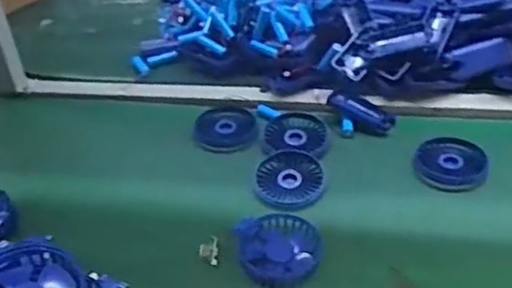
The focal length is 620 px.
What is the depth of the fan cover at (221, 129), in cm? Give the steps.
Opposite edges: (193, 129), (258, 129)
Real span ≈ 9.2 cm
Span in the image = 258 − 193 = 65 px
Distance from the camera = focal length × real span ÷ span in the image = 620 × 9.2 ÷ 65 = 87.8 cm
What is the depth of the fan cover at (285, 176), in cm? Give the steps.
Opposite edges: (254, 180), (325, 180)
Real span ≈ 9.0 cm
Span in the image = 325 − 254 = 71 px
Distance from the camera = focal length × real span ÷ span in the image = 620 × 9.0 ÷ 71 = 78.6 cm
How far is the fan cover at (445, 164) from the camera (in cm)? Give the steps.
Opposite edges: (412, 163), (488, 163)
Real span ≈ 9.6 cm
Span in the image = 488 − 412 = 76 px
Distance from the camera = focal length × real span ÷ span in the image = 620 × 9.6 ÷ 76 = 78.3 cm
